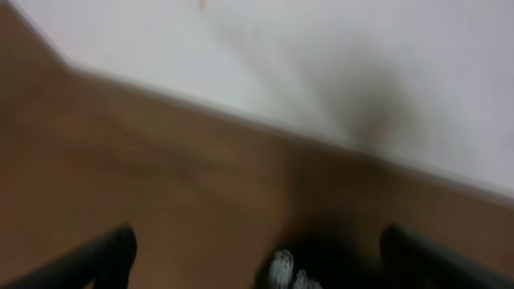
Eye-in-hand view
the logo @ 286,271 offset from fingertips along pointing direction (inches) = 4.4
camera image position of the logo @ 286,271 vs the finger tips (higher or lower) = lower
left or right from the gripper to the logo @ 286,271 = right
